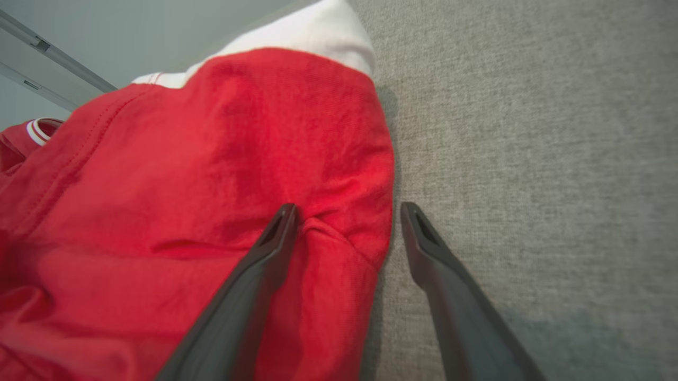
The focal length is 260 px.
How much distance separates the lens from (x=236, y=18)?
54.1cm

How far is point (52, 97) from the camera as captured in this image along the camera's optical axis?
0.628 meters

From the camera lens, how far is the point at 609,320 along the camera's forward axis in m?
0.064

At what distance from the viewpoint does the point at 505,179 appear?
0.287ft

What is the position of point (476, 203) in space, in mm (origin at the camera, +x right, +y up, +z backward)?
(47, -5, -88)

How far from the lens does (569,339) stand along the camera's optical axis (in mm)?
66

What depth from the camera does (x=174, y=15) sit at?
21.22 inches

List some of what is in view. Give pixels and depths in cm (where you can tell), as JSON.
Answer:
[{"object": "folded red garment", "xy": [185, 186]}, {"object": "grey fabric-covered table", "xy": [529, 159], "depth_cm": 8.6}]

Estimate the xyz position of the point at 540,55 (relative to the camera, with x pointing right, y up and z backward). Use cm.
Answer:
(7.9, 5.2, -10.0)

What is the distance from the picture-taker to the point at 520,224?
0.081 meters

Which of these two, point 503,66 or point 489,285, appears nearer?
point 489,285

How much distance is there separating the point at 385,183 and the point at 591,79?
0.081 meters

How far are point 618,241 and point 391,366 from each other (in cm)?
7.5

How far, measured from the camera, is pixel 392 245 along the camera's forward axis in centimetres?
9.7

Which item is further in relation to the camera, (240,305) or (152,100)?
(152,100)

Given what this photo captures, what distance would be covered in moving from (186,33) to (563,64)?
71.5 cm

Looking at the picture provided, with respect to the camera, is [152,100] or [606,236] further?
[152,100]

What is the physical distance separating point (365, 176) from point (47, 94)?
3.093 ft
